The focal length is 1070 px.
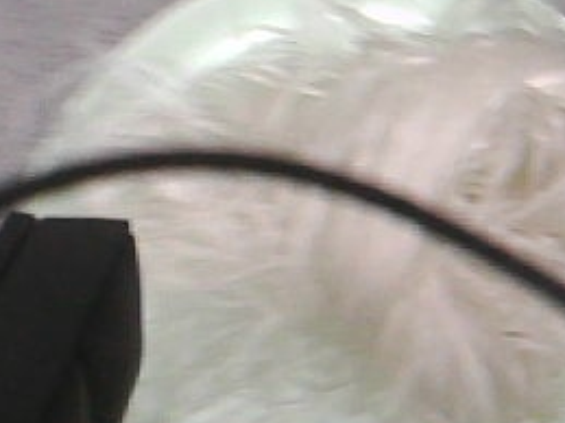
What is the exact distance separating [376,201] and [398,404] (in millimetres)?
55

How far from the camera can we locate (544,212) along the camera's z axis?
0.804 ft

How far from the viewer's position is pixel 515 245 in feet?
0.802

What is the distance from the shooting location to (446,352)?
249 mm

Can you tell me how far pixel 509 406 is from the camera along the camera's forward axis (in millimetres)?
252

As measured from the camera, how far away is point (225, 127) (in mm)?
331

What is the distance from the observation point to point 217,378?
0.308 meters

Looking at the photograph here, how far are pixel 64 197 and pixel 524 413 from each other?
141mm

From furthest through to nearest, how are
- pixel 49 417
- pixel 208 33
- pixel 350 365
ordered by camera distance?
pixel 208 33 → pixel 350 365 → pixel 49 417

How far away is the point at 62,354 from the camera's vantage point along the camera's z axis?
91 mm

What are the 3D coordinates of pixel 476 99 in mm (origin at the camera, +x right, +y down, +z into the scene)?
(44, -25, 239)

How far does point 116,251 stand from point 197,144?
0.221 m

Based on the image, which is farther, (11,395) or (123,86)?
(123,86)

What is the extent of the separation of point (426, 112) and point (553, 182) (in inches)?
1.33

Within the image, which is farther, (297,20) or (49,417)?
(297,20)

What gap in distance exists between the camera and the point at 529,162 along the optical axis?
9.43 inches

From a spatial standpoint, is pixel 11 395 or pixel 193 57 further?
pixel 193 57

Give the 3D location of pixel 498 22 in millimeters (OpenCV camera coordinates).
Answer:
(67, -58, 323)

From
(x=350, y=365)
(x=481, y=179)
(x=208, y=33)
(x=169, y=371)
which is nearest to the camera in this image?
(x=481, y=179)

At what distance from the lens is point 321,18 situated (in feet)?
1.102

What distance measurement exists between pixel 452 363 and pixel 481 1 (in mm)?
126

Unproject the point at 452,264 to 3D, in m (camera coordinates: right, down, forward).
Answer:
(0.038, 0.012, 0.243)

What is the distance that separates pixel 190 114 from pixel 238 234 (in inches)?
2.02
